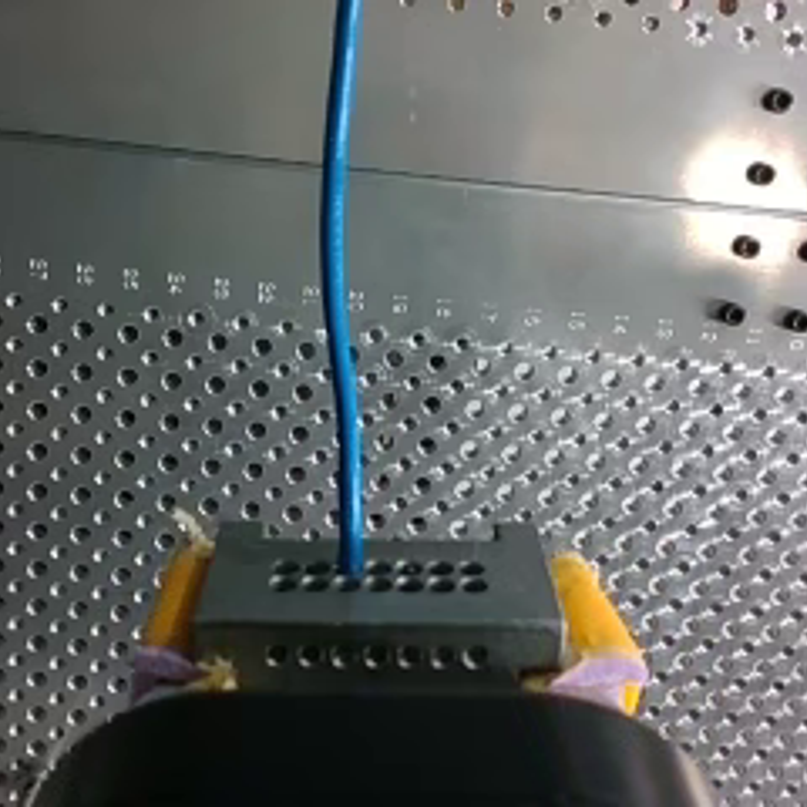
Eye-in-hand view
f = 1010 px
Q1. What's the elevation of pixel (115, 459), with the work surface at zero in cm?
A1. About 0.0 cm

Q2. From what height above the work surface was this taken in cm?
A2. About 44.5 cm

